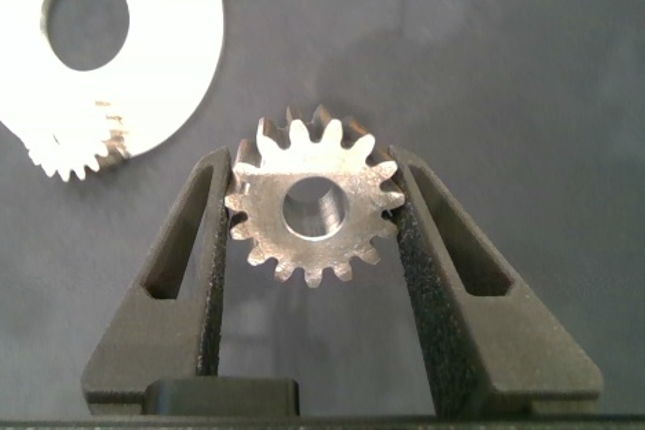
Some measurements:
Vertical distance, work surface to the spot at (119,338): 16.2 centimeters.
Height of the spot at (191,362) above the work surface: 16.5 centimeters.
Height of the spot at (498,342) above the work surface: 15.6 centimeters.
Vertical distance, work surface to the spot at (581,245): 0.0 centimeters.
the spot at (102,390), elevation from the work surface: 16.9 centimeters.
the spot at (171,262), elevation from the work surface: 14.4 centimeters.
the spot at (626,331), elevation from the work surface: 0.0 centimeters.
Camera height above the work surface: 22.4 centimeters.
